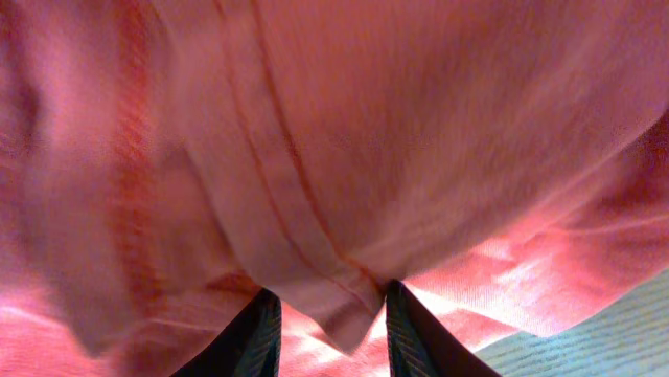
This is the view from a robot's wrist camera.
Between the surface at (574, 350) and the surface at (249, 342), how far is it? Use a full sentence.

The surface at (574, 350) lies at a distance from the surface at (249, 342) of about 17.9 cm.

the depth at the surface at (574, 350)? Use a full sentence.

From the viewpoint of this photo, the surface at (574, 350) is 16.7 cm away.

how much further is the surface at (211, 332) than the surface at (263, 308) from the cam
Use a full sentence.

Seen from the camera, the surface at (211, 332) lies further off than the surface at (263, 308) by about 2.5 cm.

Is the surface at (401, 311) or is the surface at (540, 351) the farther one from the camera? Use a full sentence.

Of the two, the surface at (401, 311) and the surface at (540, 351), the farther is the surface at (540, 351).

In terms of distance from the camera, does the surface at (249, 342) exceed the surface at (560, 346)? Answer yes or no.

No.

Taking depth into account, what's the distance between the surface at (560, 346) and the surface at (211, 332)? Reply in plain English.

Straight-line distance, the surface at (560, 346) to the surface at (211, 332): 16.4 cm.

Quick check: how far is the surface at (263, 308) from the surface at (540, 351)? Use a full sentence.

The direct distance between the surface at (263, 308) and the surface at (540, 351) works out to 15.0 cm.

